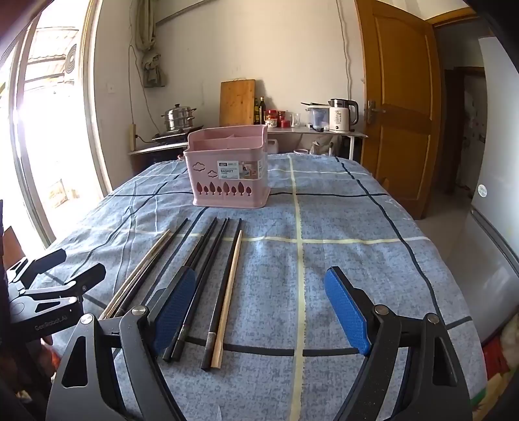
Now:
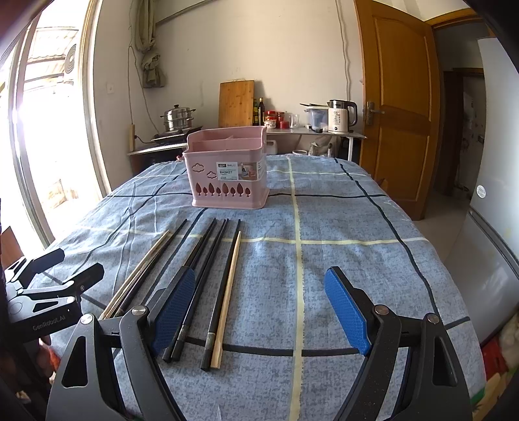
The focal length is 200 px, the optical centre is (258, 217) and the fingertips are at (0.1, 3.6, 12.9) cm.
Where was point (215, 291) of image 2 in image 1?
[216, 290]
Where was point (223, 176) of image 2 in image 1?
[224, 175]
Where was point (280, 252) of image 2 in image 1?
[281, 251]
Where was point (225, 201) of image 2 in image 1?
[226, 200]
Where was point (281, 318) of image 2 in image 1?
[282, 317]
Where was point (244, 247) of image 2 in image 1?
[245, 246]
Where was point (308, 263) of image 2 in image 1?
[310, 262]
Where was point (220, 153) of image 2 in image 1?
[221, 152]
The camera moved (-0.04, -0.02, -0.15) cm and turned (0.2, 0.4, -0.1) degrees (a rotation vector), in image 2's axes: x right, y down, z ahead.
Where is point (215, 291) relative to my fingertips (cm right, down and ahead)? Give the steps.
In image 1: (216, 290)
Lens distortion: small
With the camera's turn undone = (216, 290) rotated by (-0.2, -0.4, 0.1) degrees = (214, 291)
Parallax in x = 214 - 215 = -1 px, too small to triangulate
Estimated depth ≈ 20.7 cm
Right of the camera ≈ -4.7 cm
Down from the camera ≈ 8.2 cm
From the fingertips = (right, down, depth) - fingertips = (-4.7, 8.2, 20.7) - (0.1, 3.6, 12.9) = (-4.8, 4.6, 7.8) cm
Between the fingers? no
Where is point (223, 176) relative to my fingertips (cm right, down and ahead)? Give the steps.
In image 1: (224, 175)
Lens distortion: small
With the camera's turn undone = (224, 175) rotated by (-0.2, -0.4, 0.1) degrees = (223, 176)
Parallax in x = 223 - 223 = 0 px, too small to triangulate
Estimated depth ≈ 34.7 cm
Right of the camera ≈ -6.1 cm
Down from the camera ≈ -7.3 cm
From the fingertips = (right, down, depth) - fingertips = (-6.1, -7.3, 34.7) - (0.1, 3.6, 12.9) = (-6.2, -10.9, 21.8) cm
Between the fingers? no
